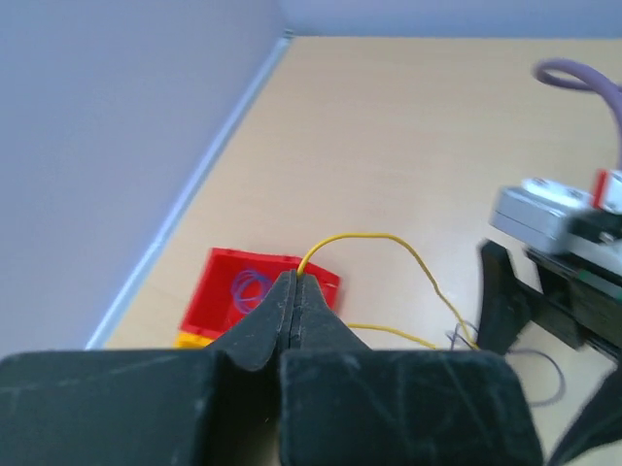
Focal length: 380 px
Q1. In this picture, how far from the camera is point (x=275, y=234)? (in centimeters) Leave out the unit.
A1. 60.0

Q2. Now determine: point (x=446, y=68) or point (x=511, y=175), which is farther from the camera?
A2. point (x=446, y=68)

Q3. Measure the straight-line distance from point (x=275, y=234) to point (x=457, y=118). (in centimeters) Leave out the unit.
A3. 33.1

